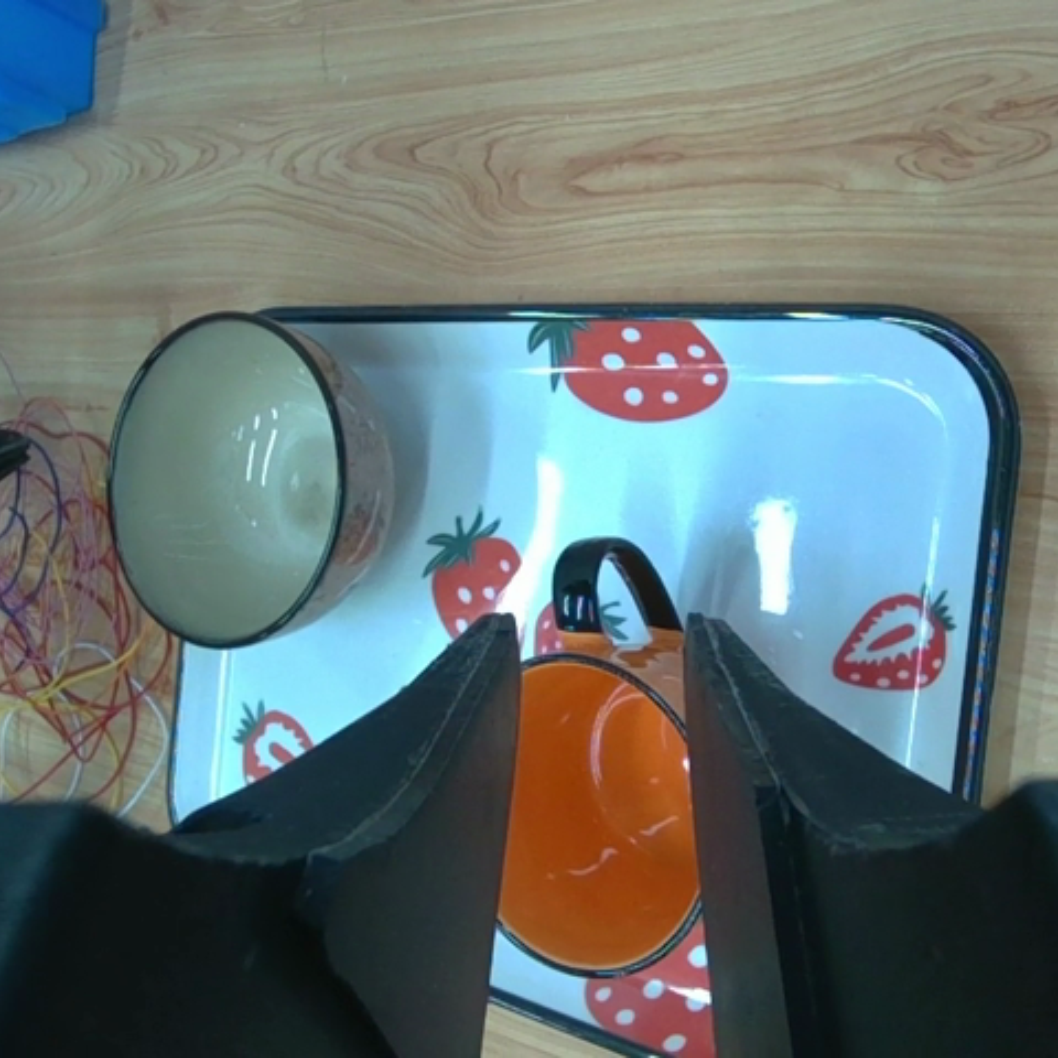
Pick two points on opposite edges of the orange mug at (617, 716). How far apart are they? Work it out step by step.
Real size ≈ 12.6 cm
Edge pixels: (592, 976), (634, 546)
Apparent size = sqrt((634 - 592)^2 + (976 - 546)^2) = 432 px
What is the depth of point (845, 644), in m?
0.32
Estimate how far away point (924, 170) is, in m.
0.31
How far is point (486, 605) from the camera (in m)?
0.39
